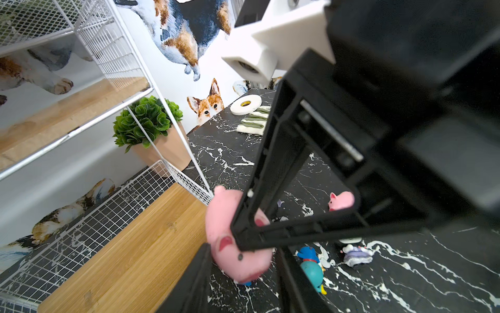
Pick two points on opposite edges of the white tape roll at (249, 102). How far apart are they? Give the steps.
Real size ≈ 11.8 cm
Opposite edges: (230, 110), (261, 99)
Apparent size = √((261 - 230)² + (110 - 99)²) = 33 px
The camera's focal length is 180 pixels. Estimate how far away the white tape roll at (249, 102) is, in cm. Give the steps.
Distance = focal length × real size / apparent size = 180 × 11.8 / 33 = 64.4 cm
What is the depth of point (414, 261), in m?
0.218
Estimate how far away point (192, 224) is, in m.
0.328
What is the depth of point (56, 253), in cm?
38.2
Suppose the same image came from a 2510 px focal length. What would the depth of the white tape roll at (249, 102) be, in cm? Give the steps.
Distance = focal length × real size / apparent size = 2510 × 11.8 / 33 = 897.5 cm
